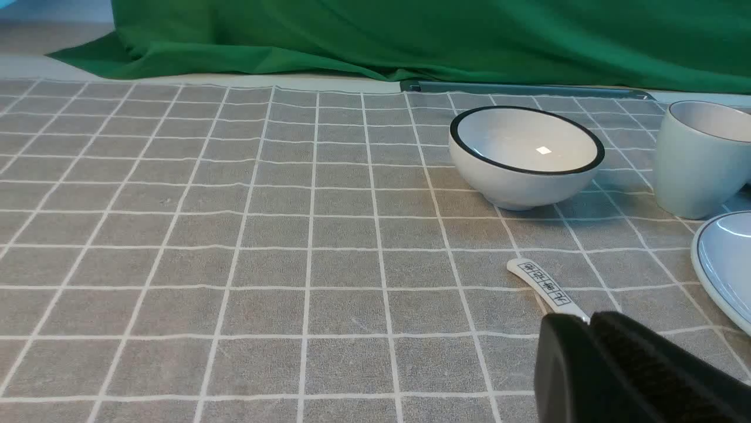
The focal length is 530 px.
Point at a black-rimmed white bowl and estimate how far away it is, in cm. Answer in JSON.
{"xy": [521, 155], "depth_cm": 43.0}
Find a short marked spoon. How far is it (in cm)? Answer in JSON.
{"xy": [543, 285], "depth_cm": 32.4}
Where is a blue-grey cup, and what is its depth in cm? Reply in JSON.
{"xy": [698, 158], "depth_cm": 37.9}
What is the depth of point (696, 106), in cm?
41.8
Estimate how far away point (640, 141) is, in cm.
52.2
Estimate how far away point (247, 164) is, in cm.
43.6
